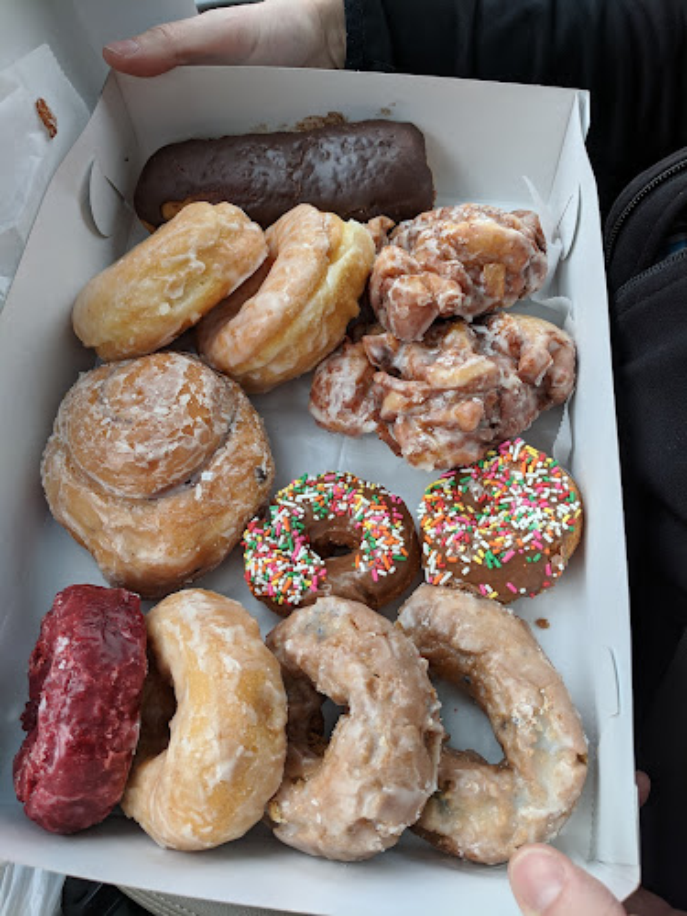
What's the camera depth reading for the chocolate frosted long john? Give it in inches. -> 21 inches.
What's the camera depth reading for the chocolate frosted donut with sprinkles seen at (330, 545)? Give it in inches. -> 20 inches.
What's the camera depth reading for the red frosted cake donut seen at (81, 708)? Give it in inches. -> 17 inches.
